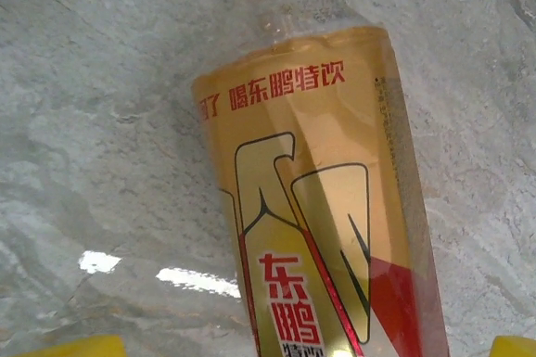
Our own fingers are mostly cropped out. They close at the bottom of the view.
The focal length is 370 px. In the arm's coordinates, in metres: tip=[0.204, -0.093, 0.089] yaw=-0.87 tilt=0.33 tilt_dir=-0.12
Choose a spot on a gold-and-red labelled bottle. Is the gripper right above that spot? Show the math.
Gold-and-red labelled bottle: pixel (325, 266)
Spot straight below the gripper: (294, 328)
Offset right in the picture ≈ 0.008 m
Offset up in the picture ≈ 0.020 m
Picture right, in the arm's axes = (cos(yaw), sin(yaw)) = (cos(-0.87), sin(-0.87)) = (0.645, -0.764)
Picture up, in the arm's axes = (-sin(yaw), cos(yaw)) = (0.764, 0.645)
Move = offset right × picture right + offset up × picture up = 0.008 × (0.645, -0.764) + 0.020 × (0.764, 0.645) = (0.020, 0.007) m
Goal = tip + move = (0.204, -0.093) + (0.020, 0.007) = (0.224, -0.086) m
Distance to move = √(0.020² + 0.007²) = 0.021 m
Lined up (within 0.02 m)? 0.021 ≥ 0.02, so no
